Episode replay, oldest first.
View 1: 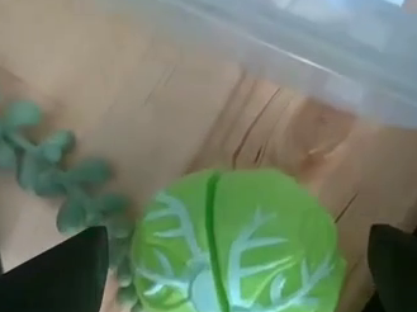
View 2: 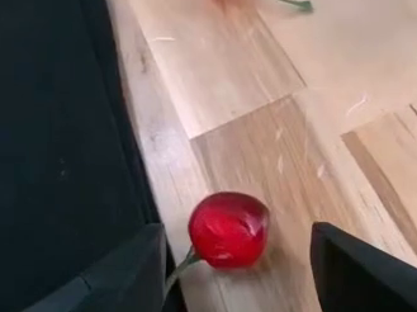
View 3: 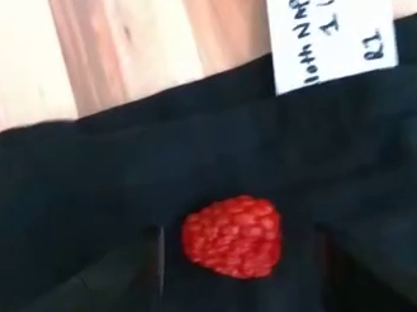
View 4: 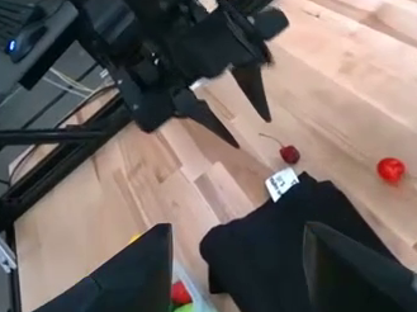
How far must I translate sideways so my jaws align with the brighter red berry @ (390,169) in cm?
16.9cm to the right
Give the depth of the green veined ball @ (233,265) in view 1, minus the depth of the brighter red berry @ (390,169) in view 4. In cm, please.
-31.1cm
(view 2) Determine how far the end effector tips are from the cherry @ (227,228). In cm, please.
Roughly 0.6cm
